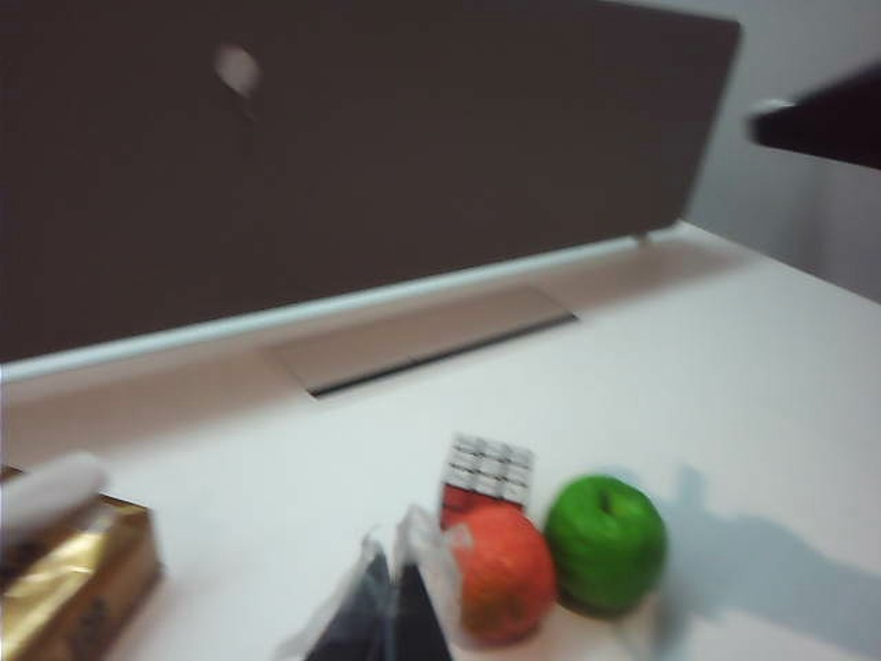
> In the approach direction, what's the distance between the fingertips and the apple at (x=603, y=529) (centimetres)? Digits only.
21.6
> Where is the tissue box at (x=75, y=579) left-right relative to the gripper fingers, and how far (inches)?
left by 7.2
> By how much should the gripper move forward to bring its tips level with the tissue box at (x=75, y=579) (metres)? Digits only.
0.151
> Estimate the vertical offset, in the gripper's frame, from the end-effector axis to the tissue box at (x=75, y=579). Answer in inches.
down by 7.3
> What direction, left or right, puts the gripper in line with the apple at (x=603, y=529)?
right
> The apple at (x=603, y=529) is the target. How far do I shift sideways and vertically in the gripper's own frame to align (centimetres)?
right by 10.1, then down by 21.5
